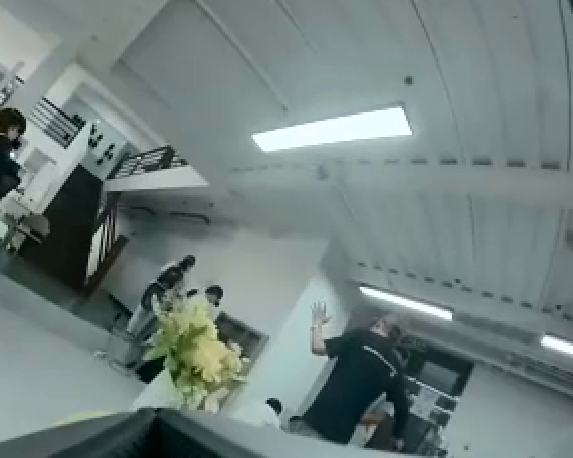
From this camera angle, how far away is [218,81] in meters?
2.628

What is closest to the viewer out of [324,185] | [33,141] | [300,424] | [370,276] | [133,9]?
[300,424]

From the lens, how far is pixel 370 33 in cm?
179.8

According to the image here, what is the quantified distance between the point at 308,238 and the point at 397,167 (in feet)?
6.335

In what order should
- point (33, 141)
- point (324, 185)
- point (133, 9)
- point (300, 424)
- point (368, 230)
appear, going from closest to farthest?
point (300, 424) → point (133, 9) → point (324, 185) → point (368, 230) → point (33, 141)

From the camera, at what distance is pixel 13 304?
2.095 metres

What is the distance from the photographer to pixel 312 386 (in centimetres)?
405.2

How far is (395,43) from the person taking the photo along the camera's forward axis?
179.7cm

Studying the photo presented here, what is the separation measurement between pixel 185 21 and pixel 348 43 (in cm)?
123.1

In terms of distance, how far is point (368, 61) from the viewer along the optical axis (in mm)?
1979

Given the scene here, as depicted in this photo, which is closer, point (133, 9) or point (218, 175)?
point (133, 9)

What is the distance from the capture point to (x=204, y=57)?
7.888 ft

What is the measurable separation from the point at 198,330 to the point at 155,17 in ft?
8.755

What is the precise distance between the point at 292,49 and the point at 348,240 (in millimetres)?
2562

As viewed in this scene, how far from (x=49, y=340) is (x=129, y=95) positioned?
2.790 m

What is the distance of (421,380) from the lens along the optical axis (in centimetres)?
471.9

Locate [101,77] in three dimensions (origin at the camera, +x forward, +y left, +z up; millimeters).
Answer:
(2579, 1751, 1666)

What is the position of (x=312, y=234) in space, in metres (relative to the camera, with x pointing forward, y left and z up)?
(4.416, -0.362, -0.068)

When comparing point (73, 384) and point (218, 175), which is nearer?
point (73, 384)

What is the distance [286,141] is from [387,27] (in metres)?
1.012

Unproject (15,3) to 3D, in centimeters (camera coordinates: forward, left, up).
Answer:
(180.7, 232.7, 242.6)

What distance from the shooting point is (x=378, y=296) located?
12.709 feet

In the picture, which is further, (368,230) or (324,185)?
(368,230)
